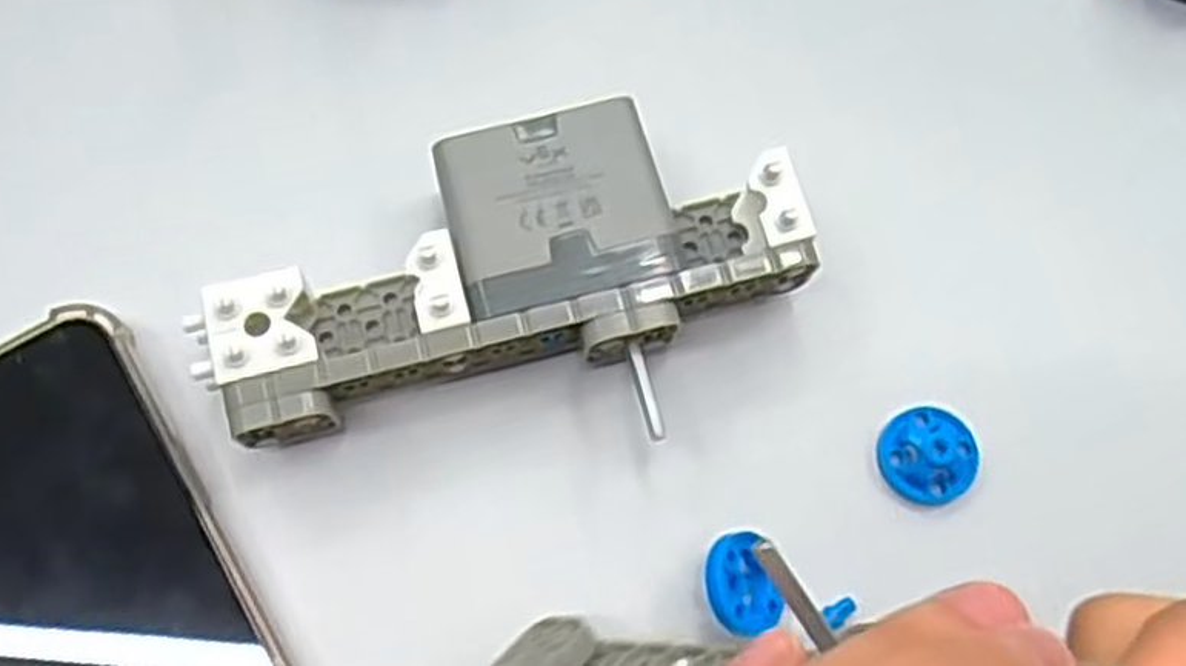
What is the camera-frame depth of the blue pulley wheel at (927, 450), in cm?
29.2
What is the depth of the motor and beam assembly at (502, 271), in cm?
29.3
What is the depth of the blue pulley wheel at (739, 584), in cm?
27.5
